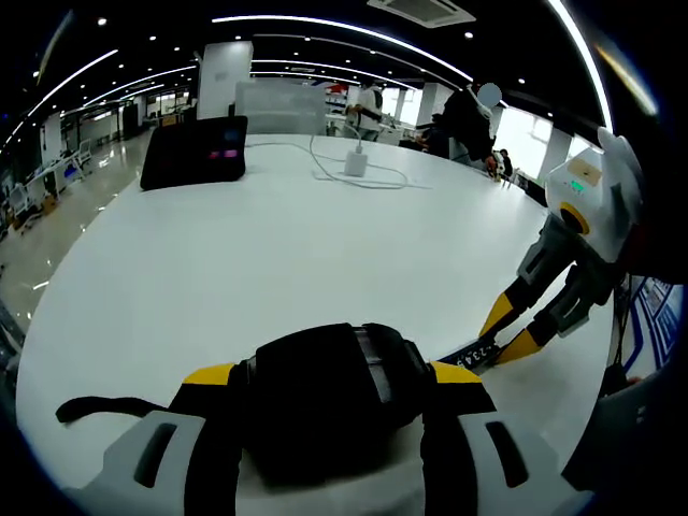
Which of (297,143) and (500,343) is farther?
(297,143)

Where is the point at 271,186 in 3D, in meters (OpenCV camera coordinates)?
(-0.122, -0.135, 0.387)

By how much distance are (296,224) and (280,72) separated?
6.784 m

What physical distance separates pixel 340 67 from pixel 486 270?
6.703 m

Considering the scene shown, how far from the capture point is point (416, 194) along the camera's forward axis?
48.2 centimetres

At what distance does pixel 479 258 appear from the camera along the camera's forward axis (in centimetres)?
30.9

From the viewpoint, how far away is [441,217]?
1.313 feet

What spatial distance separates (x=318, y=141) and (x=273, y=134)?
8.58 inches

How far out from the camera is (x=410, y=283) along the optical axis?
0.240 metres

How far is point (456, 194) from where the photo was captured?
565mm

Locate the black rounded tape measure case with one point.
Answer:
(321,419)

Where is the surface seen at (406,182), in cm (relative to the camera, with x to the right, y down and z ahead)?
(17.4, -20.0, 53.8)

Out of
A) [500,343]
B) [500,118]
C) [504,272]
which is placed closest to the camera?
[500,343]

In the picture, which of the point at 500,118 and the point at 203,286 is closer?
the point at 203,286

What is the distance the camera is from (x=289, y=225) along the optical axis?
0.292 m

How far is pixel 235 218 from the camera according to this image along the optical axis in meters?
0.287

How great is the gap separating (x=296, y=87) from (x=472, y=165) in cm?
121.0

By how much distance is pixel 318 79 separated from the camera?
4.829m
